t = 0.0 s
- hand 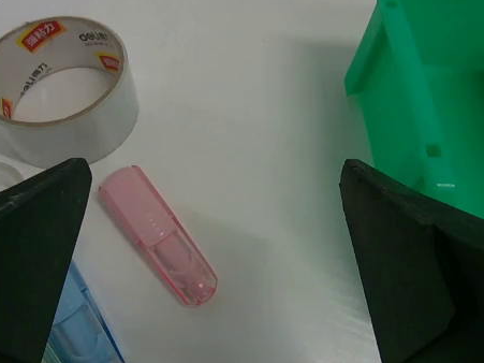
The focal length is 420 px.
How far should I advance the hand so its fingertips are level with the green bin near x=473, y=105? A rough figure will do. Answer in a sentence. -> The along-axis distance from the fingertips to the green bin near x=473, y=105 works out to 11 centimeters.
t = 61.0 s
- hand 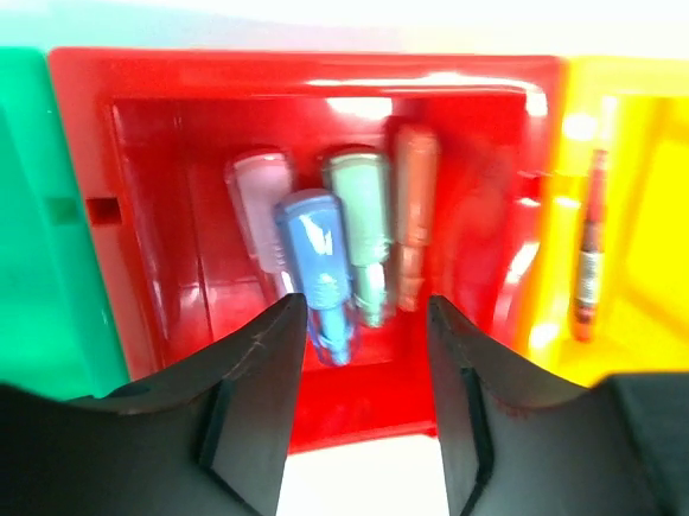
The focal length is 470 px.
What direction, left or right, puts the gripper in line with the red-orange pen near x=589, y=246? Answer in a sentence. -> To line up with the red-orange pen near x=589, y=246, the gripper must shift right.
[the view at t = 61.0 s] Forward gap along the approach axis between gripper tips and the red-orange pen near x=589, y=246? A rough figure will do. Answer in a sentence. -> Moving straight along its axis, the tool tip reaches the level of the red-orange pen near x=589, y=246 after 6 centimeters.
